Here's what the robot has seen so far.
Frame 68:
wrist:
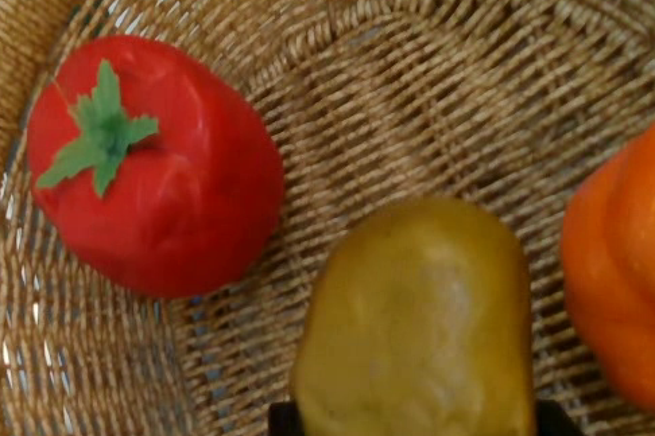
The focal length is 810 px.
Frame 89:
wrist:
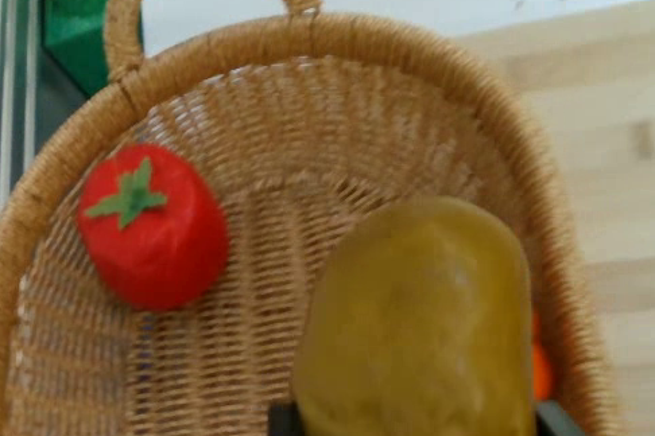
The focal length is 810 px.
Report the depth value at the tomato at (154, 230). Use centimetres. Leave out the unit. 36.5
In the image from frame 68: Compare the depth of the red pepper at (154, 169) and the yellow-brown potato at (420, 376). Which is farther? red pepper
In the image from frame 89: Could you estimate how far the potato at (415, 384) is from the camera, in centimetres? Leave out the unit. 15.8
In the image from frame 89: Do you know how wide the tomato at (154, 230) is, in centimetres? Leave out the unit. 6.3
